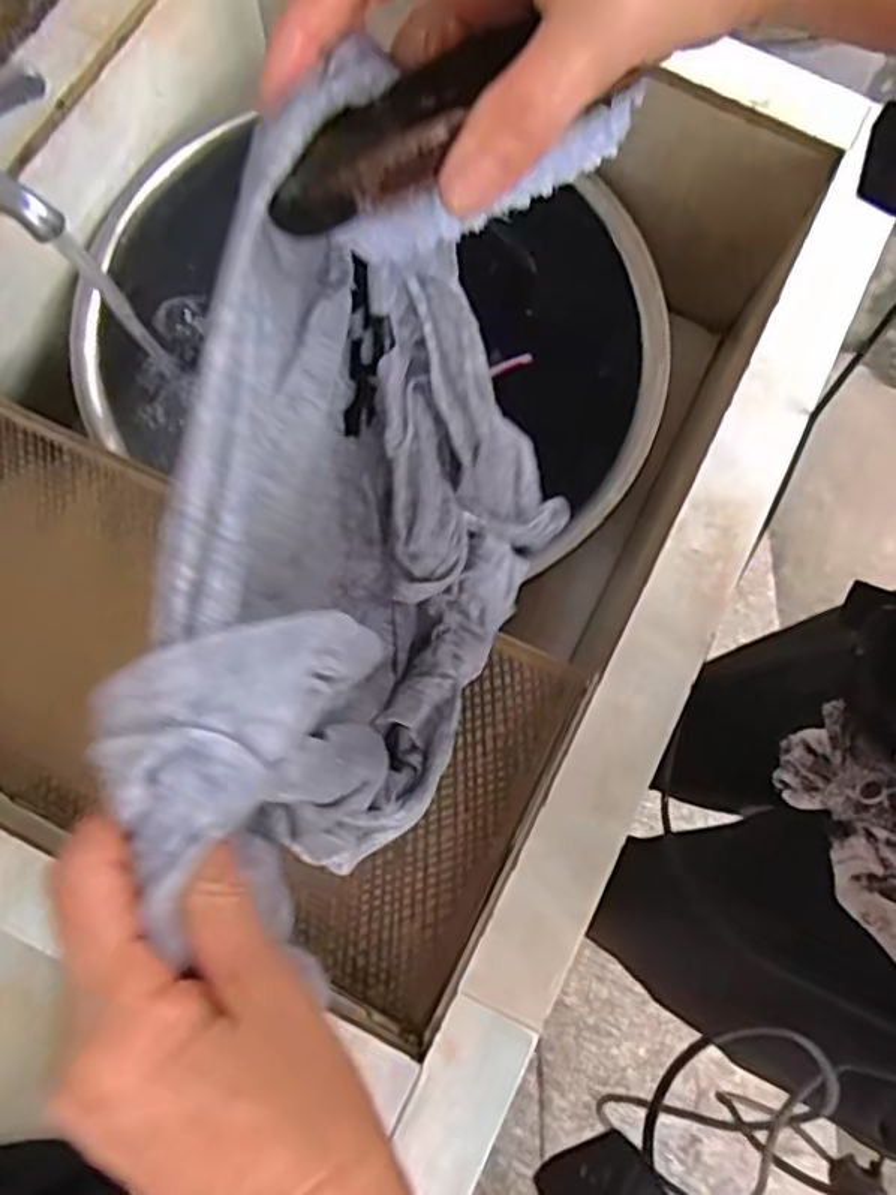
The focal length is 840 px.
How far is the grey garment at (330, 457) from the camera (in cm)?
33.4
